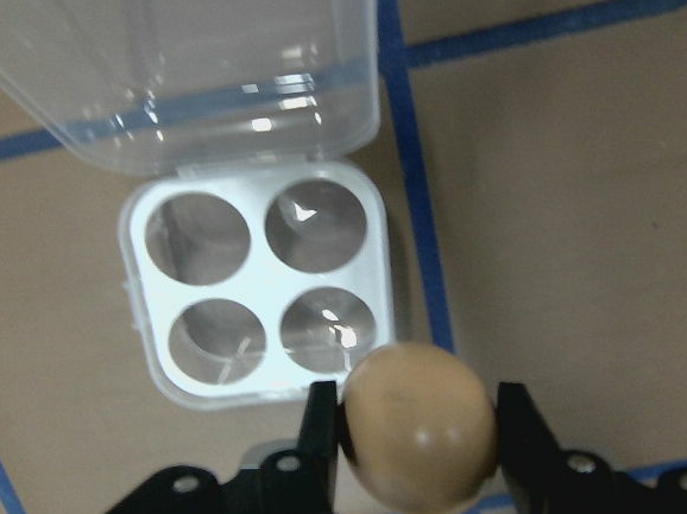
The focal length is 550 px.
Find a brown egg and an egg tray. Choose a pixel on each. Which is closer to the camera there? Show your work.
Brown egg: pixel (422, 450), depth: about 13.0 cm
Egg tray: pixel (258, 265), depth: about 22.1 cm
Depths: 13.0 < 22.1
Closer to the camera: brown egg
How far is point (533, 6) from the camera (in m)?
0.219
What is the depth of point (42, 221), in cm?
24.3
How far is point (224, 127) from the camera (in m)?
0.229
